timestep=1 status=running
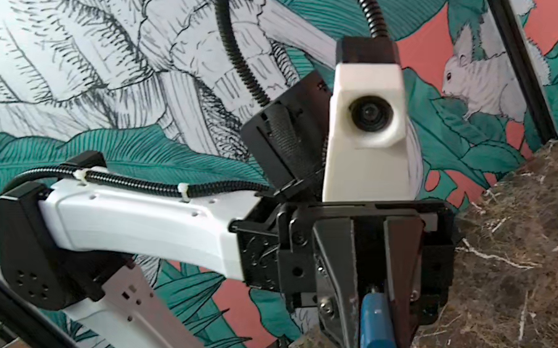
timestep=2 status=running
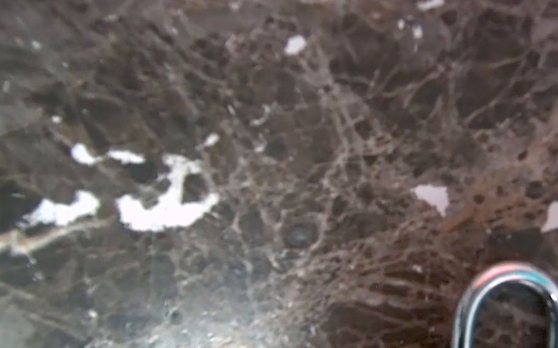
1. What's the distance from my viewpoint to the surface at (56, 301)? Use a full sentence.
The surface at (56, 301) lies at roughly 4.2 in from the camera.
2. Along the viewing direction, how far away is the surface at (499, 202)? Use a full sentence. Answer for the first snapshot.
The surface at (499, 202) lies at roughly 29.1 in from the camera.
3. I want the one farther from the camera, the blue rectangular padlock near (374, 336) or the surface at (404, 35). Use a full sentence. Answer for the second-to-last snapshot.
Of the blue rectangular padlock near (374, 336) and the surface at (404, 35), the one farther from the camera is the surface at (404, 35).
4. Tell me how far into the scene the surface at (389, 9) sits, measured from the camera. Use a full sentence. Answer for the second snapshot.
The range from the camera to the surface at (389, 9) is 3.4 in.
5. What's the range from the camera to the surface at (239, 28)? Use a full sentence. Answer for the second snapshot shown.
The surface at (239, 28) is at a depth of 3.7 in.
